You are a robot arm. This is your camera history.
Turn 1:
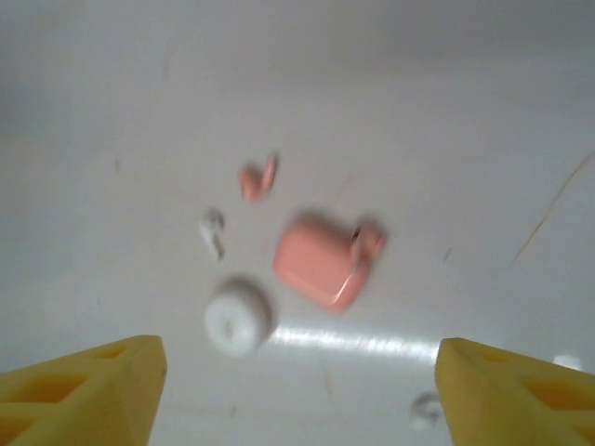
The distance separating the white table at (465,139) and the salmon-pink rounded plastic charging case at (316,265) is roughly 11.1 centimetres.
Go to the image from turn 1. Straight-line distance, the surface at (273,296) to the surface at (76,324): 22.4 centimetres.
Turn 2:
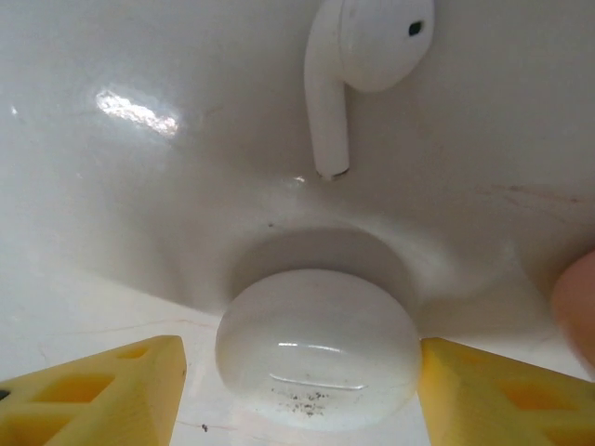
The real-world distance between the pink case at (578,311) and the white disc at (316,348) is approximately 5.2 centimetres.
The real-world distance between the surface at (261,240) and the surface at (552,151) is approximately 5.9 centimetres.
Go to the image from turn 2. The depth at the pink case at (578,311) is 7.1 centimetres.
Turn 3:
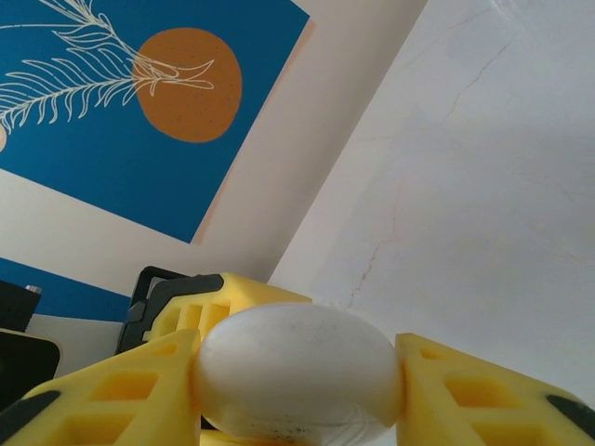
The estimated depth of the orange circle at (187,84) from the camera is 53.2 centimetres.
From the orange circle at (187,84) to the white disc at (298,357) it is 53.6 centimetres.
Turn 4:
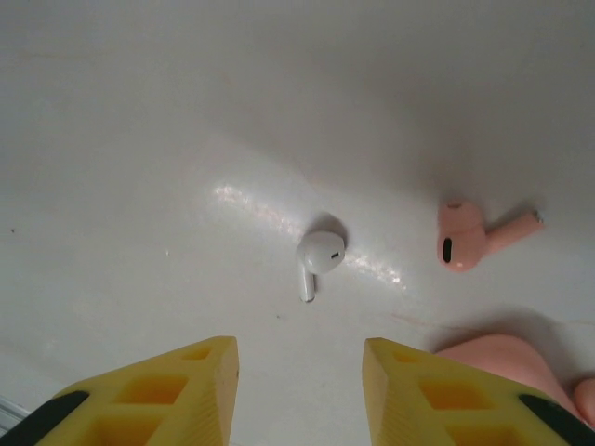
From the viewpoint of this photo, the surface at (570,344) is 13.0 centimetres away.
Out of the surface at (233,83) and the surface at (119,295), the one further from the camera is the surface at (119,295).
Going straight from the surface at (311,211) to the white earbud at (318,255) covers 1.6 centimetres.
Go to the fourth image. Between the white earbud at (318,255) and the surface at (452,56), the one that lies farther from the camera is the white earbud at (318,255).
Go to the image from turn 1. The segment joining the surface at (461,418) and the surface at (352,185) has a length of 16.5 centimetres.
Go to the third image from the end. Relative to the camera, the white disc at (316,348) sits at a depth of 7.7 centimetres.
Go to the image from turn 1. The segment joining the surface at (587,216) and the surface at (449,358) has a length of 15.5 centimetres.
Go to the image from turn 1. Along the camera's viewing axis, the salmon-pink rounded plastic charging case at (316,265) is 22.5 centimetres out.
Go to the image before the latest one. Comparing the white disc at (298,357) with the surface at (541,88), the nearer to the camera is the white disc at (298,357).
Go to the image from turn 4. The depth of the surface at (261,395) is 18.6 centimetres.
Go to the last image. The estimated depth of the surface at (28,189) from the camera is 16.4 centimetres.
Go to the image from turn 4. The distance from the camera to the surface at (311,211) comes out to 13.3 centimetres.
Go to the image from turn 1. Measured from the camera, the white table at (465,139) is 20.2 centimetres away.
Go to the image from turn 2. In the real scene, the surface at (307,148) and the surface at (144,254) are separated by 5.1 centimetres, point to point.
